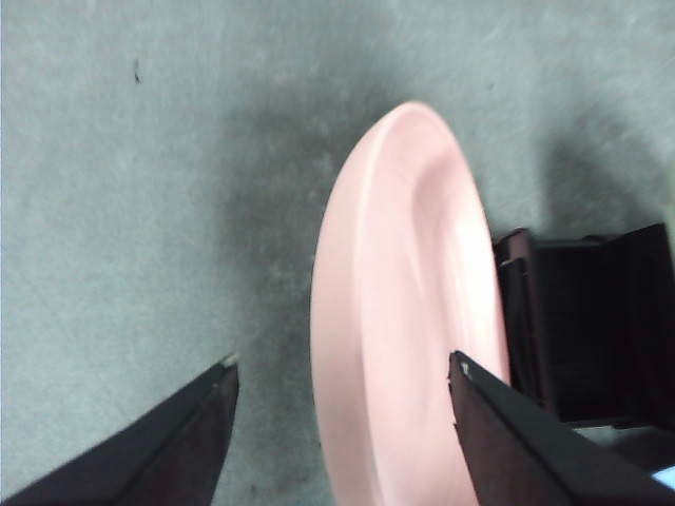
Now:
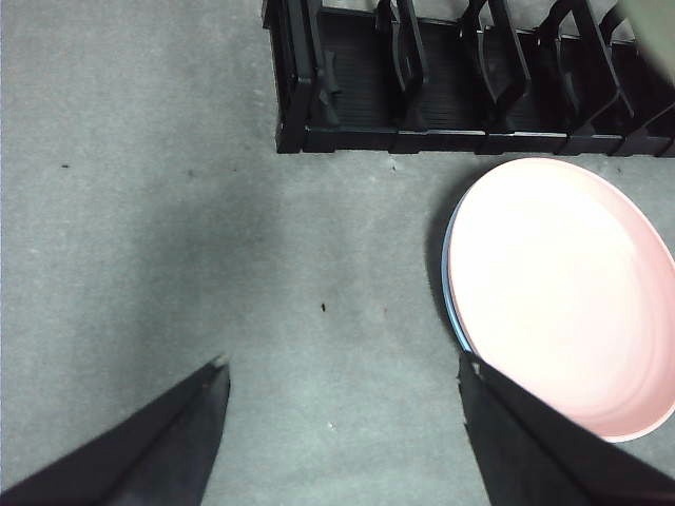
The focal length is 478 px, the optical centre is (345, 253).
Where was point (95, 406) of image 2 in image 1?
out of view
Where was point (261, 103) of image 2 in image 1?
hidden
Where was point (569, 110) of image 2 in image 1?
out of view
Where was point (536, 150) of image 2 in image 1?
out of view
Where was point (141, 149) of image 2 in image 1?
hidden
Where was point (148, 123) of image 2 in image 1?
hidden
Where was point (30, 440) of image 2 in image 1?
out of view
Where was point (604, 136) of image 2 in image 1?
out of view
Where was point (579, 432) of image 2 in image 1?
on the gripper
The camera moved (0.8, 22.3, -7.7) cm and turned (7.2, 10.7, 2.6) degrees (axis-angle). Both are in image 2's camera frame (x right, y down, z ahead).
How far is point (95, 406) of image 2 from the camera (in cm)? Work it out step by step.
Same point in image 1: out of view, so can't triangulate
Depth by eye ≈ 26.0 cm
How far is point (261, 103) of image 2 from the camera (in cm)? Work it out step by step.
Same point in image 1: hidden, so can't triangulate
Depth by eye ≈ 34.8 cm
